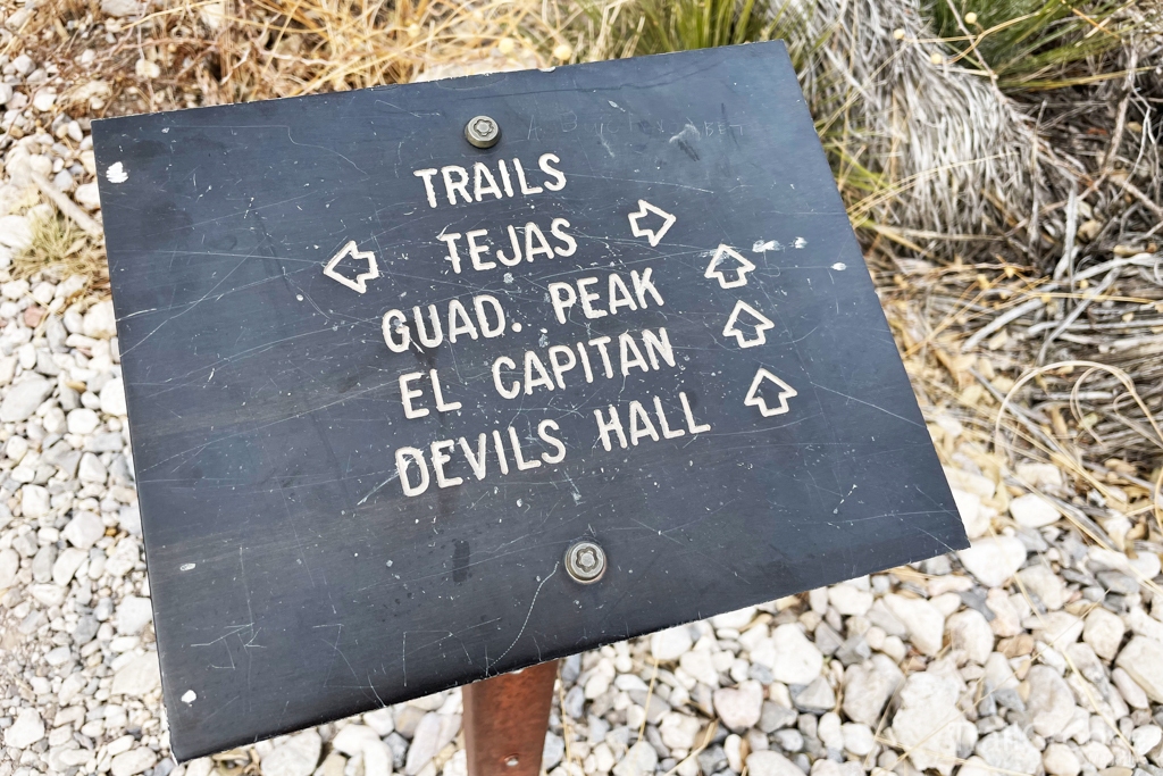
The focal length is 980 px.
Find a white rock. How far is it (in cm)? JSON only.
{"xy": [1048, 700], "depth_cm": 77.8}
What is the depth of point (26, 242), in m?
0.877
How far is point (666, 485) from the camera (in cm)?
53.9
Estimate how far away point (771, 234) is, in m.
0.599
